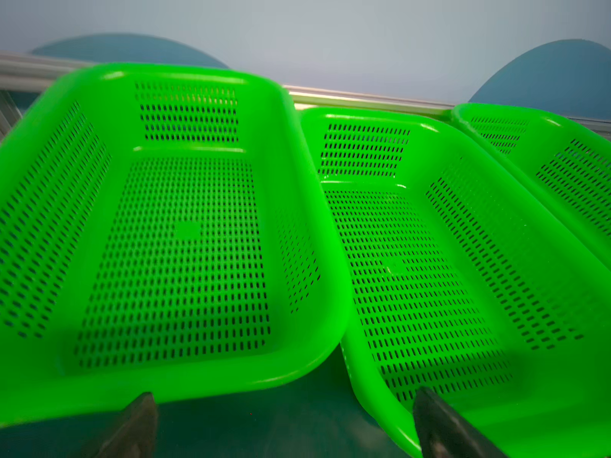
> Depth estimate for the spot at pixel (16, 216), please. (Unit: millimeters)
About 182 mm
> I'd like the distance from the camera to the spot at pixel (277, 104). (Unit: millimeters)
About 314 mm
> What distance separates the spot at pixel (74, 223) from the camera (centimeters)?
About 24.0 cm
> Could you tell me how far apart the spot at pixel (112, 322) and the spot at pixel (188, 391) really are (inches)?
About 5.8 in
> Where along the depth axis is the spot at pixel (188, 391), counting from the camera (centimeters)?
About 11.9 cm
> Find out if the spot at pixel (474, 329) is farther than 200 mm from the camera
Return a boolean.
True
